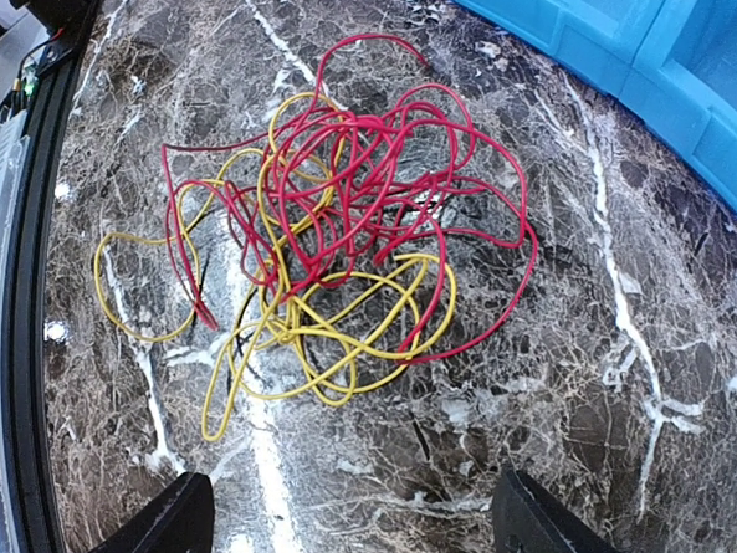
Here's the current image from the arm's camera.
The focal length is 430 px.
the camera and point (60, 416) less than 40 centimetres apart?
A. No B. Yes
B. Yes
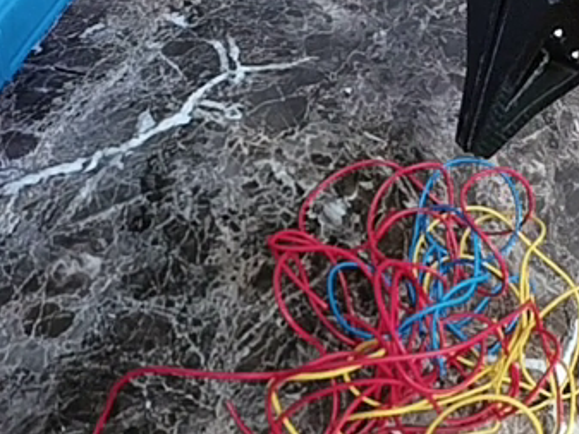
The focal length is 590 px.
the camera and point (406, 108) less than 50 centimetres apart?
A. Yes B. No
A. Yes
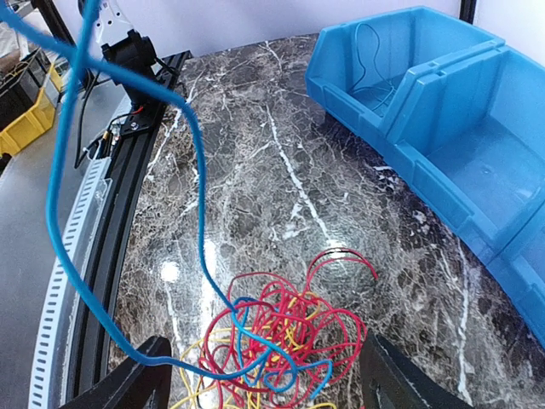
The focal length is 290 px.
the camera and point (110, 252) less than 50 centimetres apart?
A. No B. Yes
B. Yes
